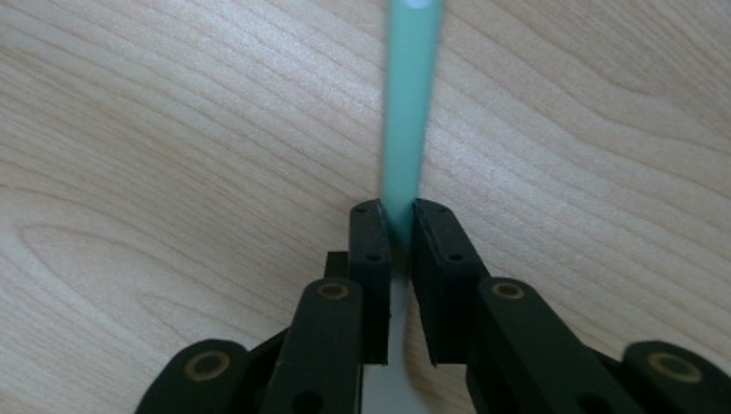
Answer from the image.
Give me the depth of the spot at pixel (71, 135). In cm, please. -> 10.9 cm.
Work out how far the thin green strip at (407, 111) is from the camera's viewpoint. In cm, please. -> 9.6 cm.
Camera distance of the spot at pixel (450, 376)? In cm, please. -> 12.4 cm.
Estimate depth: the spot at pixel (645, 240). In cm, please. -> 11.6 cm.
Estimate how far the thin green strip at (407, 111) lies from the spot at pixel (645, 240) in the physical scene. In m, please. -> 0.087 m.
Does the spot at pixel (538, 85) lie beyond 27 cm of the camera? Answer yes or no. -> No.
